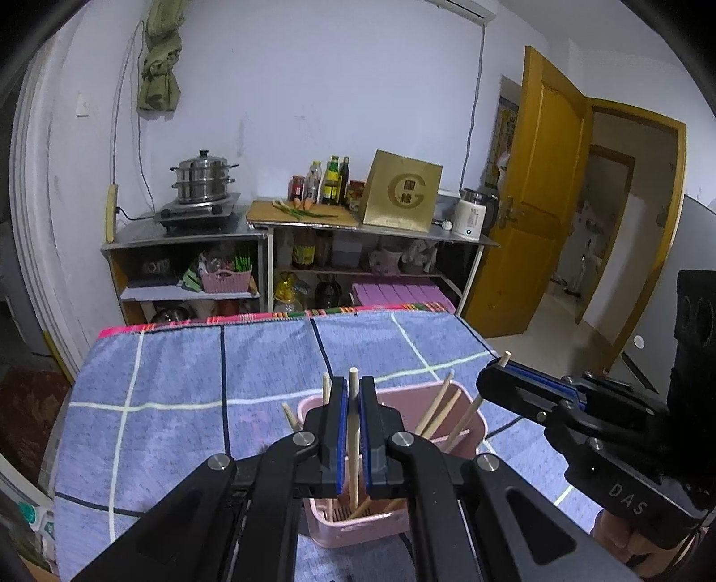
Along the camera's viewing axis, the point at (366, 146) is 1.27 m out.
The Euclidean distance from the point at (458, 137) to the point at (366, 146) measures 0.59 m.
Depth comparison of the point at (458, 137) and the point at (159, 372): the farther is the point at (458, 137).
